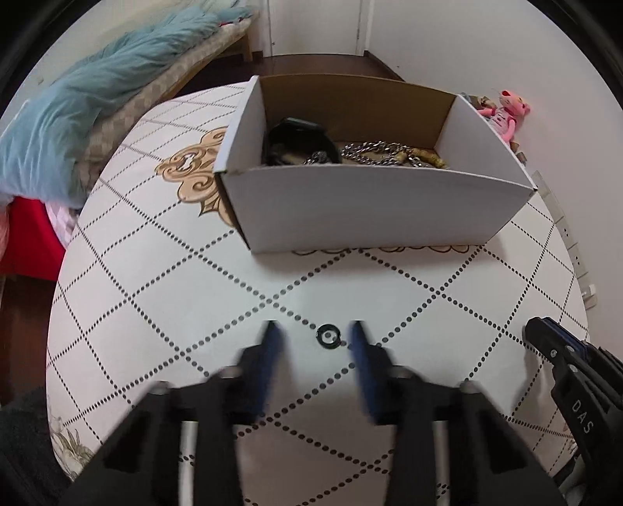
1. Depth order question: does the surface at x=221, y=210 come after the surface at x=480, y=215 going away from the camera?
Yes
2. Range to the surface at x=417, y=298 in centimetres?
13.6 centimetres
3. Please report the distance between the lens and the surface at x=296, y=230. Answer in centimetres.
12.7 centimetres
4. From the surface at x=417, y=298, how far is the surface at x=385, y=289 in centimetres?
2.2 centimetres
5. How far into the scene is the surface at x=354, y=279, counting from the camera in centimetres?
14.2 centimetres
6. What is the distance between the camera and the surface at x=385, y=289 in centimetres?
13.9 centimetres
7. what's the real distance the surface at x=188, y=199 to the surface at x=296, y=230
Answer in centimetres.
10.7 centimetres
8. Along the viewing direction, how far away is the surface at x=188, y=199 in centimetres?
16.9 centimetres
